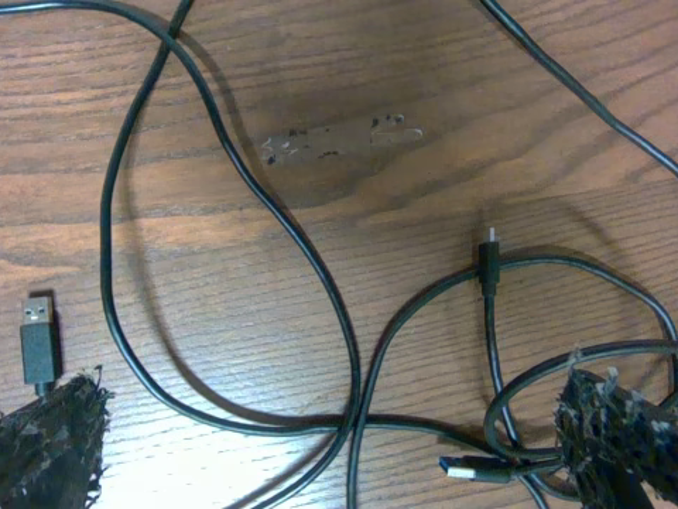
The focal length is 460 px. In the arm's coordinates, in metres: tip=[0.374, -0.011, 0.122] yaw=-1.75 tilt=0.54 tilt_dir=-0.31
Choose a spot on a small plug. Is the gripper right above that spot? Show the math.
Small plug: pixel (40, 345)
Going straight down, the gripper lands at: (301, 353)
Offset right in the image: about -0.122 m
Offset up in the image: about 0.003 m
Image right, in the arm's axes = (cos(yaw), sin(yaw)) = (cos(-1.75), sin(-1.75)) = (-0.178, -0.984)
Image up, in the arm's axes = (-sin(yaw), cos(yaw)) = (0.984, -0.178)
Move = offset right * image right + offset up * image up = -0.122 * (-0.178, -0.984) + 0.003 * (0.984, -0.178) = (0.025, 0.120) m
Target = tip + move = (0.374, -0.011) + (0.025, 0.120) = (0.399, 0.109) m
Length of the move = sqrt(0.025^2 + 0.120^2) = 0.123 m
Lined up (within 0.02 m)? 0.123 >= 0.02, so no
